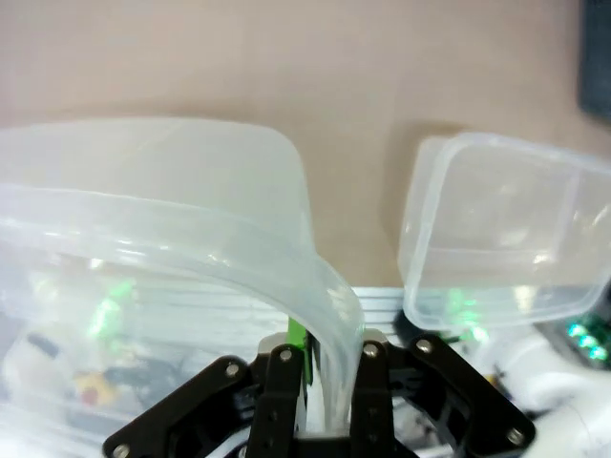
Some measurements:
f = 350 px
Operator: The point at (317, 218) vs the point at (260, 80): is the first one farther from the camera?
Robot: yes
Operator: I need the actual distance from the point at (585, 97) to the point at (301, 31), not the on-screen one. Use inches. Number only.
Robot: 15.0
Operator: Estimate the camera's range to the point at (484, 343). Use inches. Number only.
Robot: 21.2
